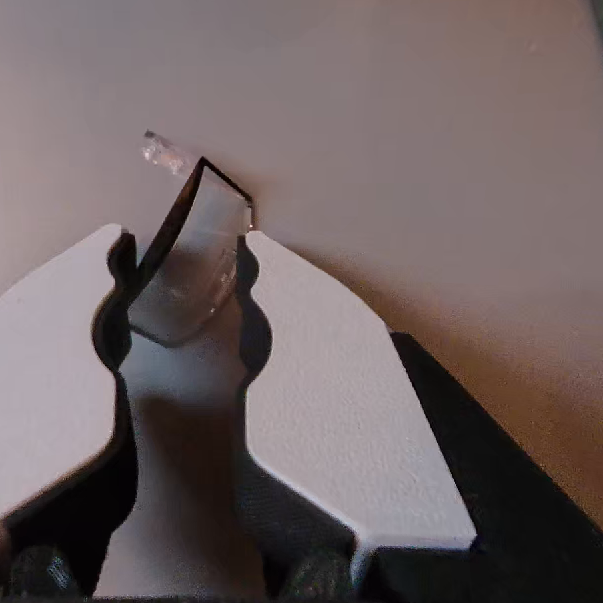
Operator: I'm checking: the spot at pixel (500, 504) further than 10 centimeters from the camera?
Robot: No
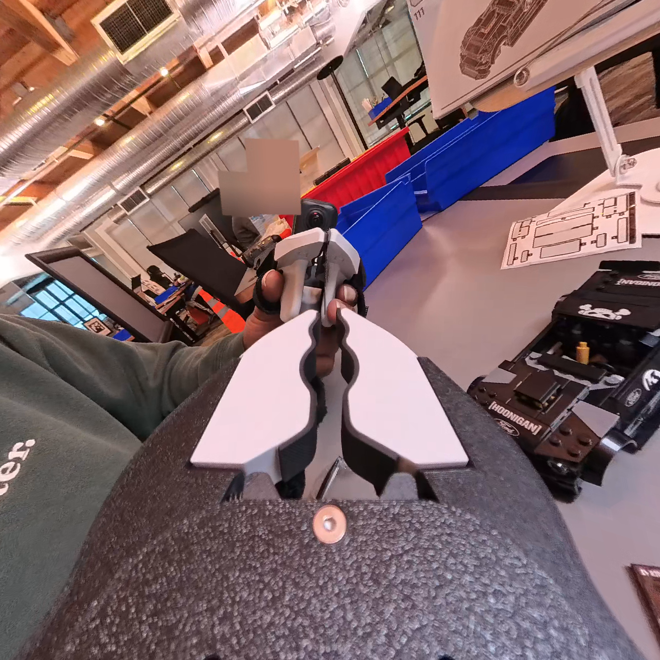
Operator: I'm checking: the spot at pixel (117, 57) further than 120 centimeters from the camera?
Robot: Yes
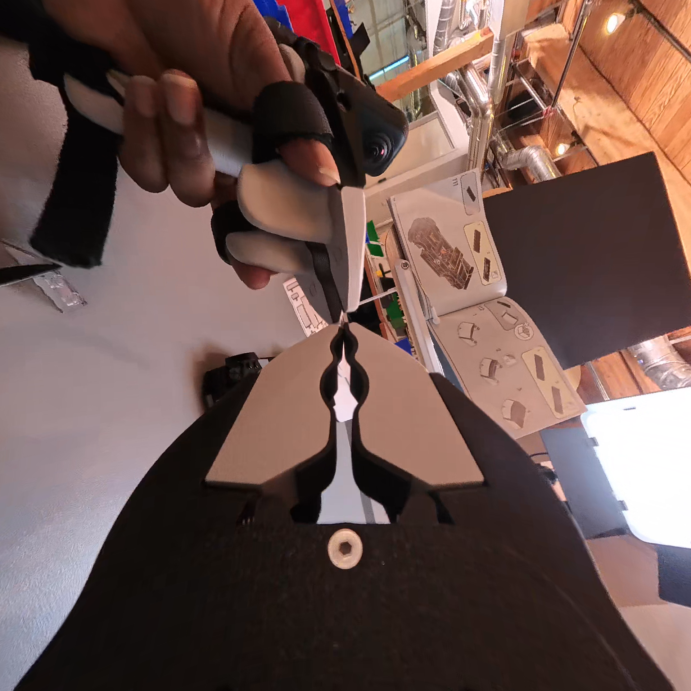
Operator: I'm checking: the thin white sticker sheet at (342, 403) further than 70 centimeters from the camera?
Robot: No
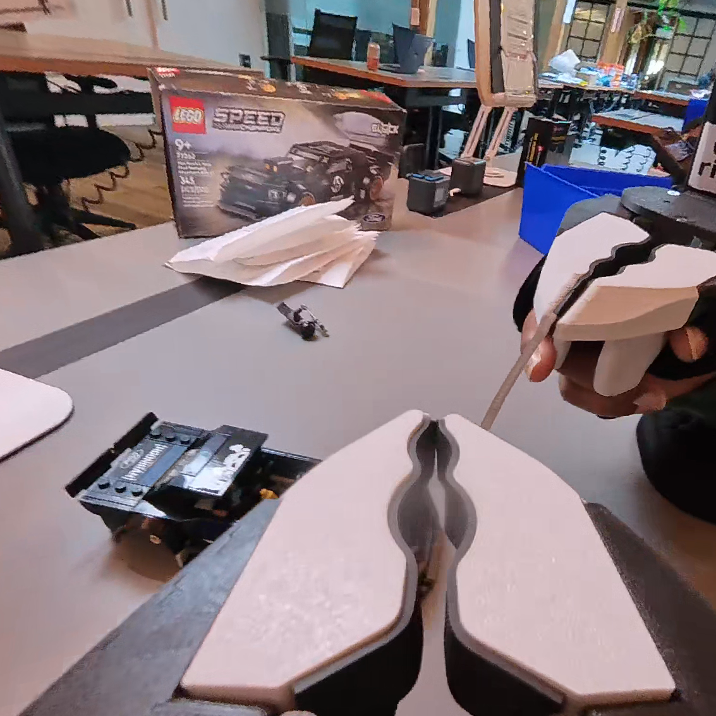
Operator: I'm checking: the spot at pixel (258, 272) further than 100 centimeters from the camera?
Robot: No
